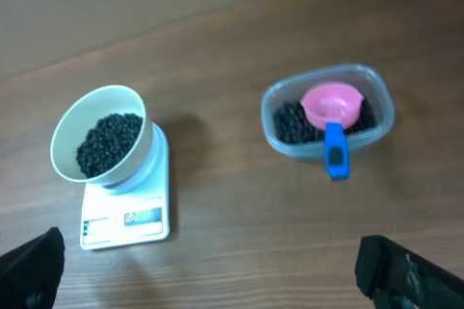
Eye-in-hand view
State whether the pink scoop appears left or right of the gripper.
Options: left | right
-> right
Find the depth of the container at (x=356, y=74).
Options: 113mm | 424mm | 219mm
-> 424mm
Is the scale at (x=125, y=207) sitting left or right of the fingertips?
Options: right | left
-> left
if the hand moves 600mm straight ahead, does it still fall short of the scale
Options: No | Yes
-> No
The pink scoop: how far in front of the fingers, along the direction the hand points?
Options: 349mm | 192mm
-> 349mm
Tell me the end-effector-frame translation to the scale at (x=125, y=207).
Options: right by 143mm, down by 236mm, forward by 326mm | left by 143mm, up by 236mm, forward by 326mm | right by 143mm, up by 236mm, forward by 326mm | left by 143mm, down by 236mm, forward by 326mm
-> left by 143mm, down by 236mm, forward by 326mm
